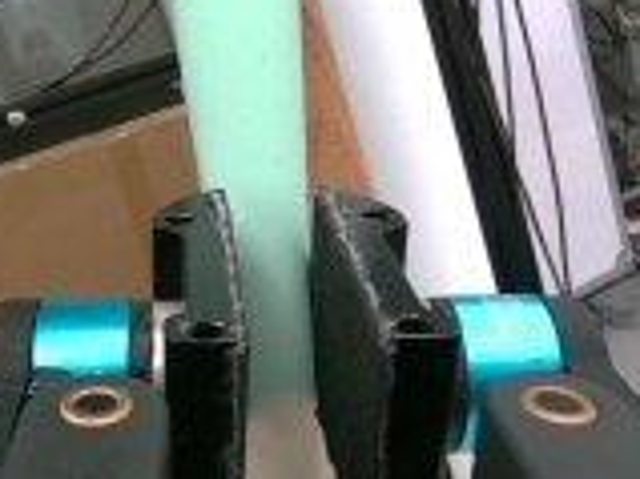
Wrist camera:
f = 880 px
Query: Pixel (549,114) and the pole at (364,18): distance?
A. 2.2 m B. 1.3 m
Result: A.
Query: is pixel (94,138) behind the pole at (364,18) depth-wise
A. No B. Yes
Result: B.
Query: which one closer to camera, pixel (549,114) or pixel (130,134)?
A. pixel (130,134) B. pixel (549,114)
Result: A.
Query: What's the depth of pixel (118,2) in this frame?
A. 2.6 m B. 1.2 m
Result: A.
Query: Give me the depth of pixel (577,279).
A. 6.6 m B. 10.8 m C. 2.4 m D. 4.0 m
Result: C.
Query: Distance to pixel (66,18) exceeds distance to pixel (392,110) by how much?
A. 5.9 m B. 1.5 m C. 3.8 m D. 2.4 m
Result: D.
